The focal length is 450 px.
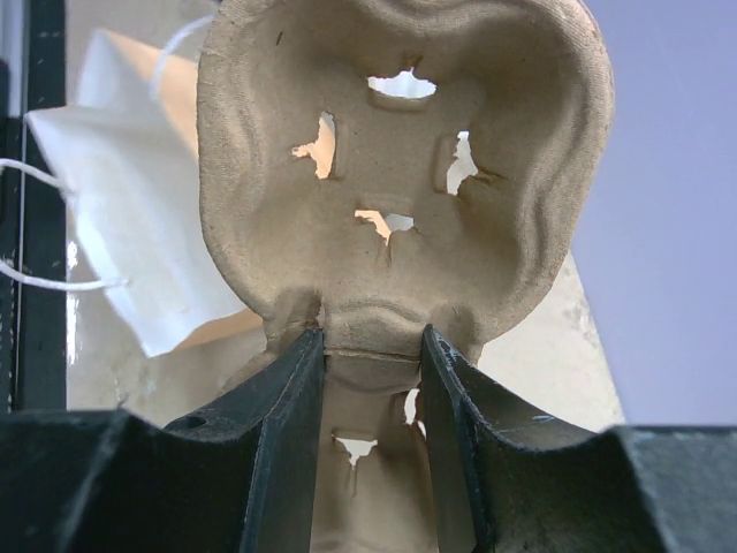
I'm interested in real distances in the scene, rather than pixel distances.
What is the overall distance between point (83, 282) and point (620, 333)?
27.66 inches

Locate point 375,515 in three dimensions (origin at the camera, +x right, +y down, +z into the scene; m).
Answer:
(-0.001, 0.085, 0.165)

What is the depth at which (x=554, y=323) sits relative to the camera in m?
0.68

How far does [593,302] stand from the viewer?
2.339ft

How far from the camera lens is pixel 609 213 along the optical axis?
678 mm

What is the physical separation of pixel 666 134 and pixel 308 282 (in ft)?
2.11

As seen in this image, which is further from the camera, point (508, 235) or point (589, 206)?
point (589, 206)

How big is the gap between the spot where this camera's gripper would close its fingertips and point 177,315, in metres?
0.22

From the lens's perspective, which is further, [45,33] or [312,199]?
[45,33]

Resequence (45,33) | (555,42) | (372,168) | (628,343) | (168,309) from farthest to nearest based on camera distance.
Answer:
1. (628,343)
2. (45,33)
3. (168,309)
4. (372,168)
5. (555,42)

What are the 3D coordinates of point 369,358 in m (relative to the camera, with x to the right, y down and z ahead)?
(-0.003, 0.023, 0.139)

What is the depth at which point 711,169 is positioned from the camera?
551mm

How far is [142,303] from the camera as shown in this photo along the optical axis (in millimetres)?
320

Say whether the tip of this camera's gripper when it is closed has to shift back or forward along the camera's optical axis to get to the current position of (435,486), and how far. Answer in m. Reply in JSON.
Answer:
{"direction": "back", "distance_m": 0.040}

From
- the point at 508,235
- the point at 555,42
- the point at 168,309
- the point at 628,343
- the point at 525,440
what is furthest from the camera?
the point at 628,343

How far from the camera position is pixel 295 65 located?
12.3 cm

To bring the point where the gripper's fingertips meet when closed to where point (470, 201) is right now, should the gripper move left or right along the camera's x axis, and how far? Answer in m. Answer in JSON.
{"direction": "right", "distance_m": 0.031}

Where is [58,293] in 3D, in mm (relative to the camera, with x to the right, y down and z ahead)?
(-321, 10, 450)

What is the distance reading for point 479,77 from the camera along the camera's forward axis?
128 mm

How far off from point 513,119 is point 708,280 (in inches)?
22.70

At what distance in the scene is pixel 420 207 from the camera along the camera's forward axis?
15.5 cm

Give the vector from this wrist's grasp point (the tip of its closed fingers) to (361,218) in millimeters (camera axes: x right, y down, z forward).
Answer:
(-4, -40, 6)

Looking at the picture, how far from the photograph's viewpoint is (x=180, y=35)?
58.9cm

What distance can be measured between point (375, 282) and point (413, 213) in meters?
0.03

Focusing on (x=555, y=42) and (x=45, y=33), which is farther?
(x=45, y=33)

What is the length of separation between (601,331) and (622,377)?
0.07 m

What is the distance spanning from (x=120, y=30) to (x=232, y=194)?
0.62 metres
